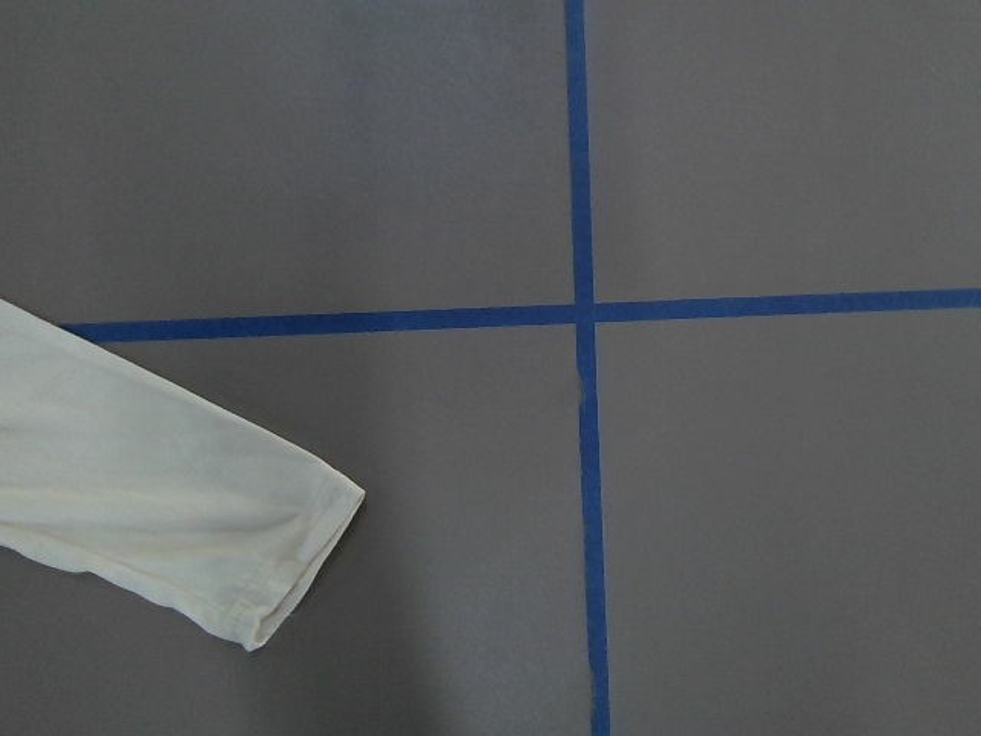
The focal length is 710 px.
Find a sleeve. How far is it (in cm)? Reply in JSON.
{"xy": [138, 477], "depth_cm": 35.1}
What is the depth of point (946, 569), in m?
0.366
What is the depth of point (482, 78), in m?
0.358
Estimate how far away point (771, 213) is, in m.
0.363
